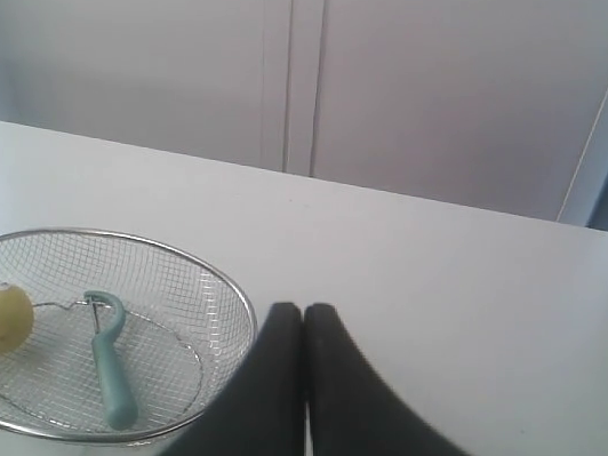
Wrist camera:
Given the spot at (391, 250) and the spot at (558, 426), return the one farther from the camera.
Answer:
The spot at (391, 250)
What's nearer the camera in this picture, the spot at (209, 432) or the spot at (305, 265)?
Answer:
The spot at (209, 432)
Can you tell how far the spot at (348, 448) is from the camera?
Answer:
6.9cm
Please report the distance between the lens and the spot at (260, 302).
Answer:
60.4cm
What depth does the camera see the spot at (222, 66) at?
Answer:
97.0cm
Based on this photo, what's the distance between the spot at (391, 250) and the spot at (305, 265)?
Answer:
11.5cm
